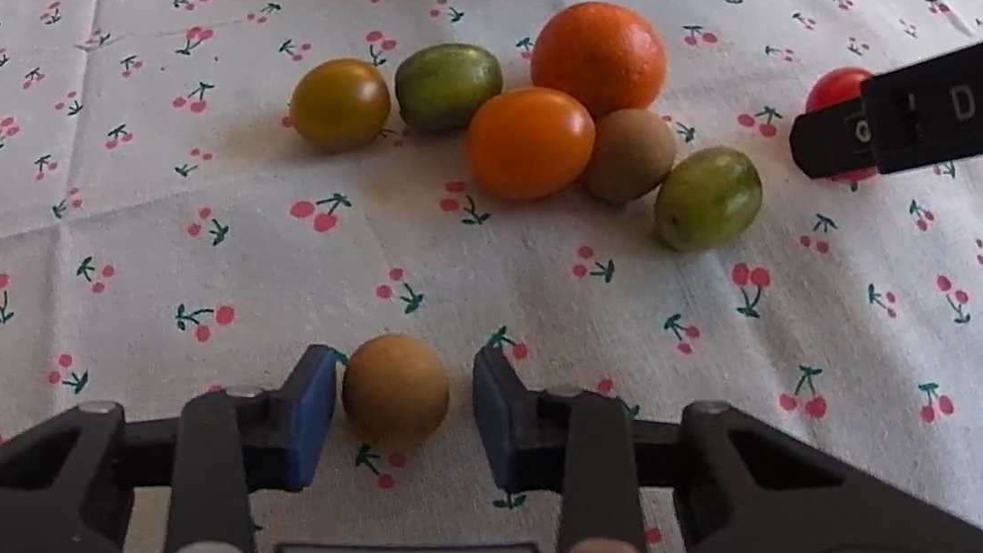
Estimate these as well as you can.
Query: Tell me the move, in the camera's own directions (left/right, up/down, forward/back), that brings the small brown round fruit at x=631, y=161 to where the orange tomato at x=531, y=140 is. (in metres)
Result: left: 0.029 metres, then up: 0.005 metres, then back: 0.000 metres
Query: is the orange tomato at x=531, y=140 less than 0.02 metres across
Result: no
